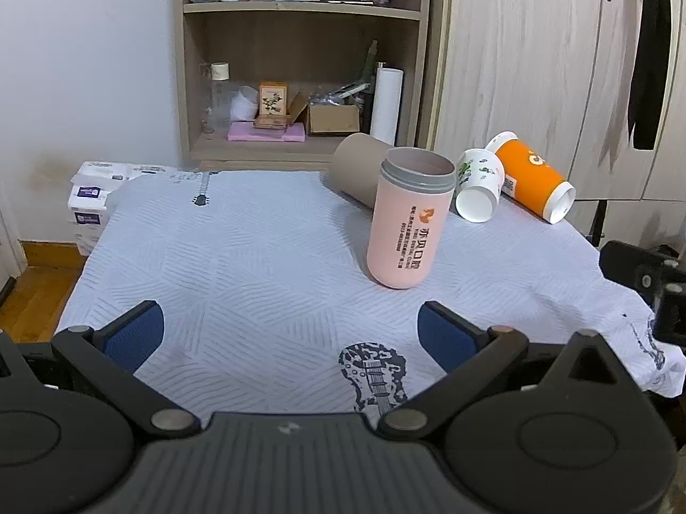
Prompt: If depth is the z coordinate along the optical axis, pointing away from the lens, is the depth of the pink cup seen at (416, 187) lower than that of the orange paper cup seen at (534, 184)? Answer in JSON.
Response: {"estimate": "yes"}

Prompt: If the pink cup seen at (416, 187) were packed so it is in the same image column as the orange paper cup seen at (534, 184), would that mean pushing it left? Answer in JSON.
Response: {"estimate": "no"}

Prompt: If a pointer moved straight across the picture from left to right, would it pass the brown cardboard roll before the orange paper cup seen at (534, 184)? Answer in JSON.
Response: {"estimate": "yes"}

